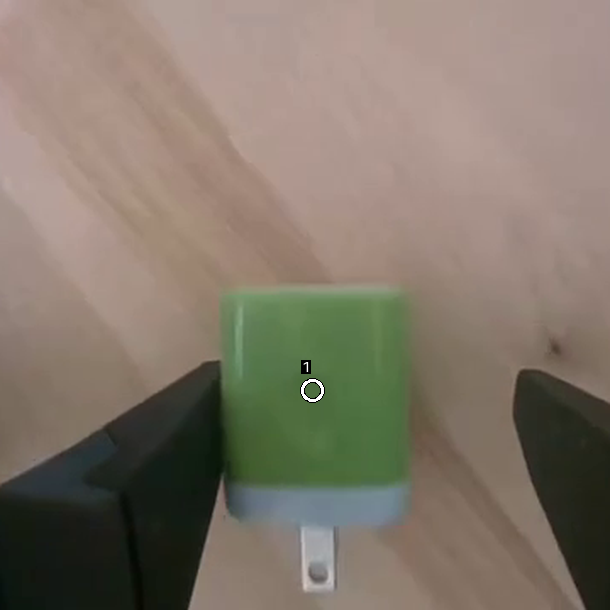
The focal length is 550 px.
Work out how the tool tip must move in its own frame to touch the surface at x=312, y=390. Move 1.3 centimeters to the left, 1.4 centimeters up and 2.2 centimeters back.
